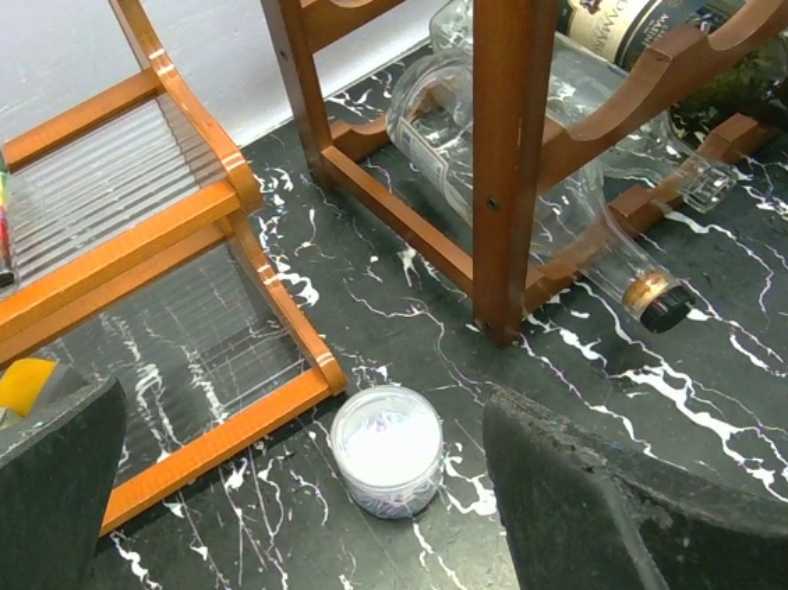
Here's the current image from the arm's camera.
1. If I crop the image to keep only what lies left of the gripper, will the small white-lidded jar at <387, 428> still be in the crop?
no
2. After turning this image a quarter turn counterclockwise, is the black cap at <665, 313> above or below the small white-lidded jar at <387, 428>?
above
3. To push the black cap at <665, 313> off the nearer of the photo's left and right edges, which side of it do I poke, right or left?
left
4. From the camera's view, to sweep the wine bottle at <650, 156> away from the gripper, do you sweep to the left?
no
